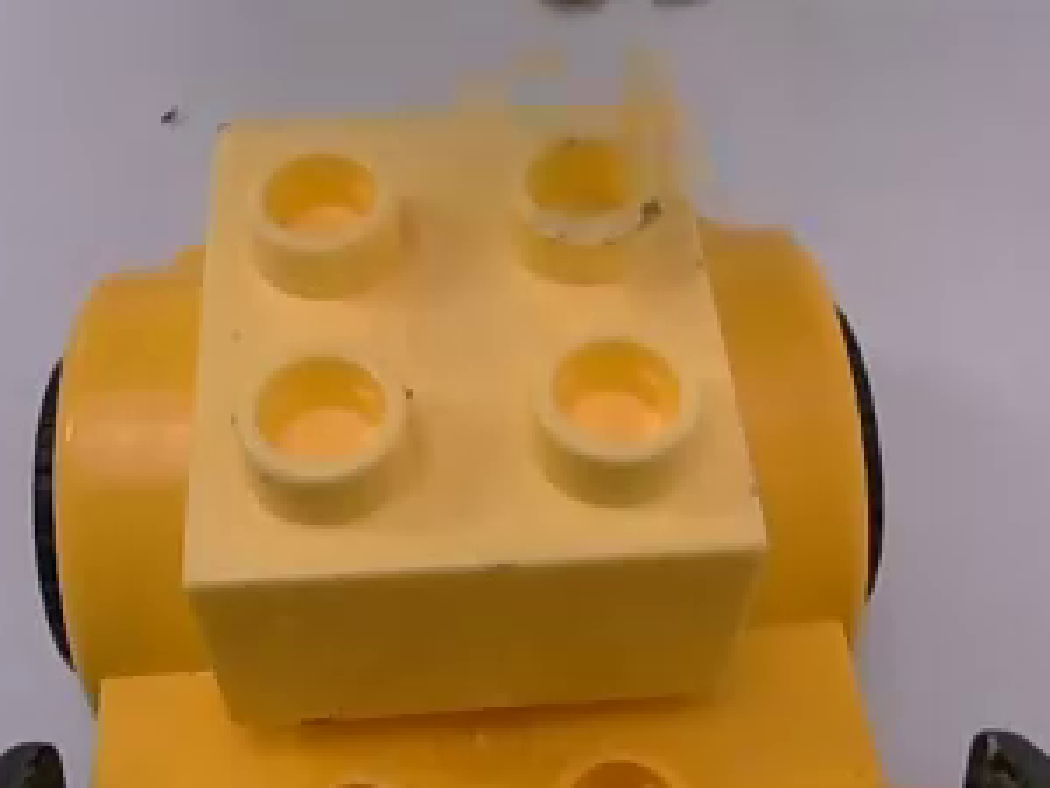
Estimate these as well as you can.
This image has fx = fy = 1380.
is the light yellow block located at [477, 495] over 0.6 inches wide
yes
Please report the distance between the lens and the light yellow block located at [477, 495]. Use a full sentence.
The camera is separated from the light yellow block located at [477, 495] by 3 inches.
